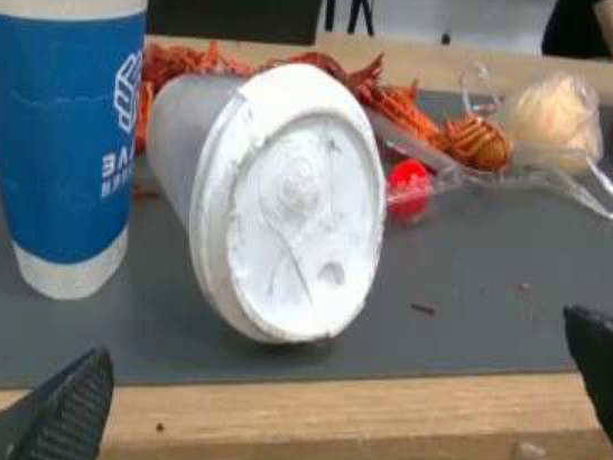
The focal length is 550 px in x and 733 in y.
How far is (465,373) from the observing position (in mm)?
233

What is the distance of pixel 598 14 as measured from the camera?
194.1 cm

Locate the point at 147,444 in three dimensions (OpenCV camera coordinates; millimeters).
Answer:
(-57, 57, 187)

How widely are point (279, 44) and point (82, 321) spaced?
51.6 centimetres

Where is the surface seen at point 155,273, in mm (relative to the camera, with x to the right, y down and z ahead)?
(-75, 16, 265)

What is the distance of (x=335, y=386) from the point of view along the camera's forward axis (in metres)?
0.22

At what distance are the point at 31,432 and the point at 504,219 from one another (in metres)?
0.33

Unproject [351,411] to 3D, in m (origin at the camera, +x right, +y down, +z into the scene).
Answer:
(0.017, 0.053, 0.208)

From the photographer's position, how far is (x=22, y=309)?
9.17 inches

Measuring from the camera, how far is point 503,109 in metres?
0.45

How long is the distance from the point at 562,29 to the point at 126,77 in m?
2.19

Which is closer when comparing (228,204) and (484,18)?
(228,204)

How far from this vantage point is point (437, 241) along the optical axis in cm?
32.5

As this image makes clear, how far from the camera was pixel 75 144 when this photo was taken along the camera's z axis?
213 millimetres

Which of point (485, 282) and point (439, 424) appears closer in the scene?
point (439, 424)

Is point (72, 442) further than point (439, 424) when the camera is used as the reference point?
No

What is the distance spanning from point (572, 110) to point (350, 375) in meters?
0.29

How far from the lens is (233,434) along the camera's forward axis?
19.3 cm

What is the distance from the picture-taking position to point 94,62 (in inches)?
8.18

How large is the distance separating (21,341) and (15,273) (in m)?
0.04

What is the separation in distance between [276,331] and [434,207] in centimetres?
18.6

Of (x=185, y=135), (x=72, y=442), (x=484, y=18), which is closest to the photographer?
(x=72, y=442)

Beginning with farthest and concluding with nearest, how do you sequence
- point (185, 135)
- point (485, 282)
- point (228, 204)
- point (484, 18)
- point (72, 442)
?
point (484, 18) > point (485, 282) > point (185, 135) > point (228, 204) > point (72, 442)
